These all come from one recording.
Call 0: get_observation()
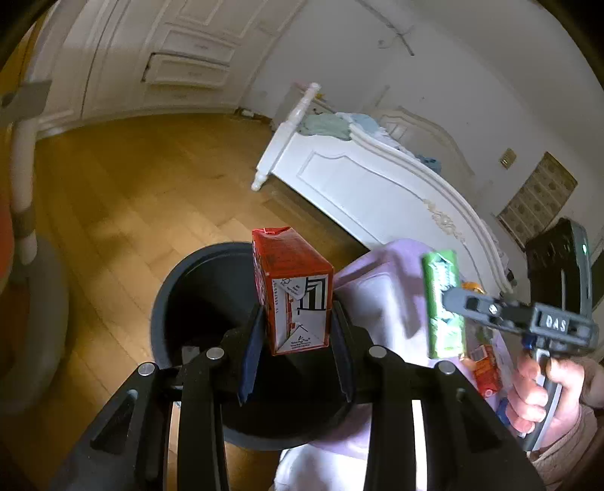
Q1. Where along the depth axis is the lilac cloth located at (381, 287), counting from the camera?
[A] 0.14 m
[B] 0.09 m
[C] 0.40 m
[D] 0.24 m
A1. D

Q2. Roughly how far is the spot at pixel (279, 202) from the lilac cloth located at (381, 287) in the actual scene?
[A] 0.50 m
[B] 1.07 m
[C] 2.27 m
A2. B

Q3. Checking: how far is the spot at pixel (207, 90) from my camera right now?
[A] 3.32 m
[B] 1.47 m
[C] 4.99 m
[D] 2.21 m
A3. B

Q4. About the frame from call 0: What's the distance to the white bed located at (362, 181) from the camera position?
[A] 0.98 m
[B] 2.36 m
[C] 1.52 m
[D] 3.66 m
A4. A

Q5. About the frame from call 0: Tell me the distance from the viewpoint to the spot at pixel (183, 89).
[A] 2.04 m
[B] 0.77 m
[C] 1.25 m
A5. C

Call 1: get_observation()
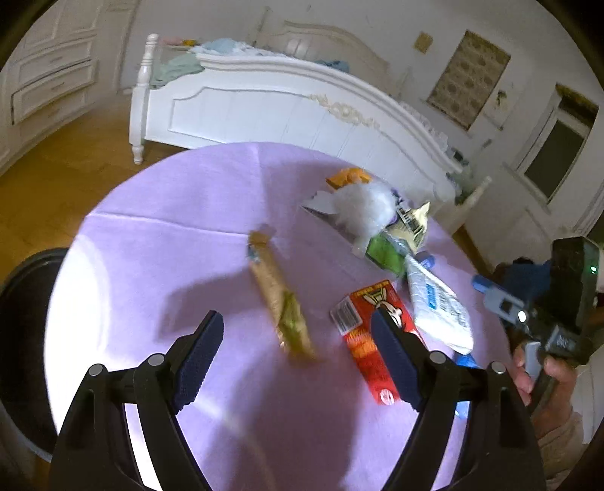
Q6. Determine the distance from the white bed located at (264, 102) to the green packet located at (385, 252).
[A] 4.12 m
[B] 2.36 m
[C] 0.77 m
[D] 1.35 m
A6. C

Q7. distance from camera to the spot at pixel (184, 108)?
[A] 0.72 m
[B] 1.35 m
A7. A

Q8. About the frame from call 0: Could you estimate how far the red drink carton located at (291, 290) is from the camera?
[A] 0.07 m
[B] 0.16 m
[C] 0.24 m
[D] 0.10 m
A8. D

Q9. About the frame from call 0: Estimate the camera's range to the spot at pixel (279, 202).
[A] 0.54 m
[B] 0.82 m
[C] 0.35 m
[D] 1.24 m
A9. D

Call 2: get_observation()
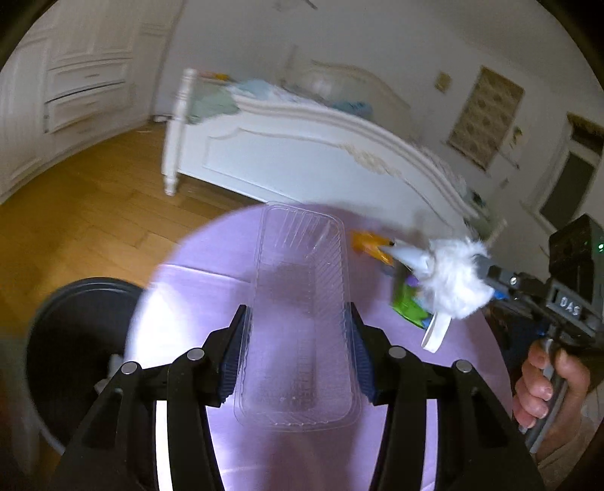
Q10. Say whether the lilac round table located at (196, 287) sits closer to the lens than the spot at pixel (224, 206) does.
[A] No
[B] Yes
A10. B

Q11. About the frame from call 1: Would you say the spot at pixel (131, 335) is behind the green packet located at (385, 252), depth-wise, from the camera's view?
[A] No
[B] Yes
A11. A

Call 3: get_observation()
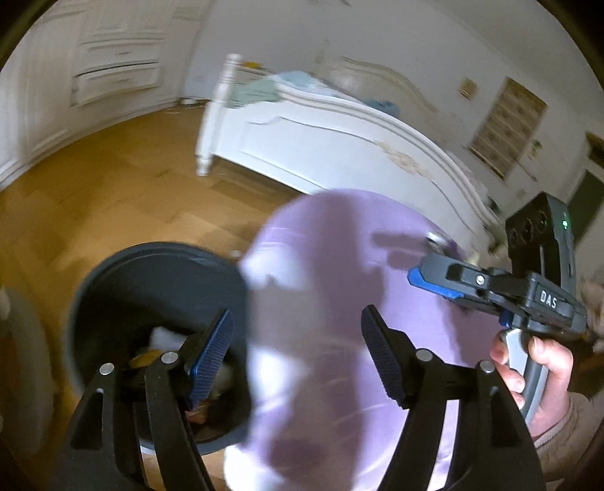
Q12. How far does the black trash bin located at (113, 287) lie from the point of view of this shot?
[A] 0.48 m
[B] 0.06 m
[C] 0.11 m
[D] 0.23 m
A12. D

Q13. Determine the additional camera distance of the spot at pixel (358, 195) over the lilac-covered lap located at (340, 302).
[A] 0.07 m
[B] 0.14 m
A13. B

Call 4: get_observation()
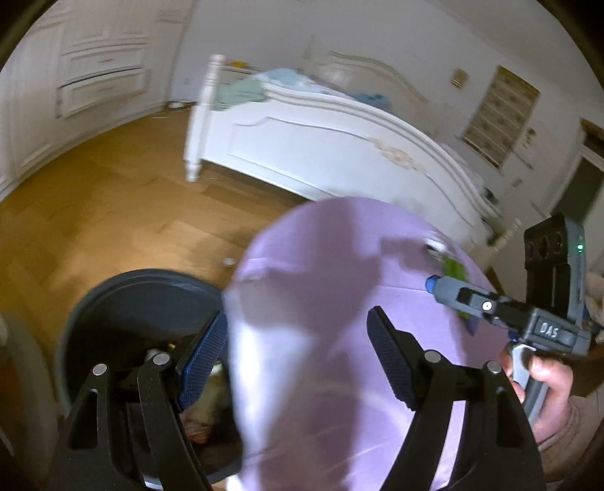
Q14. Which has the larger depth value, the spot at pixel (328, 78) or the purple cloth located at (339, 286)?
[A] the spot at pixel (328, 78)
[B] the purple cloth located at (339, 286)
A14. A

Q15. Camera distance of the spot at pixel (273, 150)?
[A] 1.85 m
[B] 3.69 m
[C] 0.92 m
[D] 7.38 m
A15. C

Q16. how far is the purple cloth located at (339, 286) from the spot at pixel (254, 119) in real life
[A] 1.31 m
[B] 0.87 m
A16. B

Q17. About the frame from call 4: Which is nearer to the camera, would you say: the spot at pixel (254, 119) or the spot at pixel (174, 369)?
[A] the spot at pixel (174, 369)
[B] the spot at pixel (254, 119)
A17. A

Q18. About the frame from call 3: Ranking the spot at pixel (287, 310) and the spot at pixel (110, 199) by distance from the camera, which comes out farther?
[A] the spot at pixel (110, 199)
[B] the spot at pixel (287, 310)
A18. A

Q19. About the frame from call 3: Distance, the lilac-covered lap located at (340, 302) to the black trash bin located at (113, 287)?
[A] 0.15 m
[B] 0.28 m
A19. B

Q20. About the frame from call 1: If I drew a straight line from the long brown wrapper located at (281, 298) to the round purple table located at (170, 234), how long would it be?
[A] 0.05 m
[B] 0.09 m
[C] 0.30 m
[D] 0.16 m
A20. B

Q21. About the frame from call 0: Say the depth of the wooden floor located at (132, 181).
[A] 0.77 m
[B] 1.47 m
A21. A

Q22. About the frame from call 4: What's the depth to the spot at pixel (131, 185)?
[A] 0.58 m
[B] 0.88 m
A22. B

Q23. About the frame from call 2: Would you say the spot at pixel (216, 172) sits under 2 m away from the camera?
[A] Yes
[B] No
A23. A

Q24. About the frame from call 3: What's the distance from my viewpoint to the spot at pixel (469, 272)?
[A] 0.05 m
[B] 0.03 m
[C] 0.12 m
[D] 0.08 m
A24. C

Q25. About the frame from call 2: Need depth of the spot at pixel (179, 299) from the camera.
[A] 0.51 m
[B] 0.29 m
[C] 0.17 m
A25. C

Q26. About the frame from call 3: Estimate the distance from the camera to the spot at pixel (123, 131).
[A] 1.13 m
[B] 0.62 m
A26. A

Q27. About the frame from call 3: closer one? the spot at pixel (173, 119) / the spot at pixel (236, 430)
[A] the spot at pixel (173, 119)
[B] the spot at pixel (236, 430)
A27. B

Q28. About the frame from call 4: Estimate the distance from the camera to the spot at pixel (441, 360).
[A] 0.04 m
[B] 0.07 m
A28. B

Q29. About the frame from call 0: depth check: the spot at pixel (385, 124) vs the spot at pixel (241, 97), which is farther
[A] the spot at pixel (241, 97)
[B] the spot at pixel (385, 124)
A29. B

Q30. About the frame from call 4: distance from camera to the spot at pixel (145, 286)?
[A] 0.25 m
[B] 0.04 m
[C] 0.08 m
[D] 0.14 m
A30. A

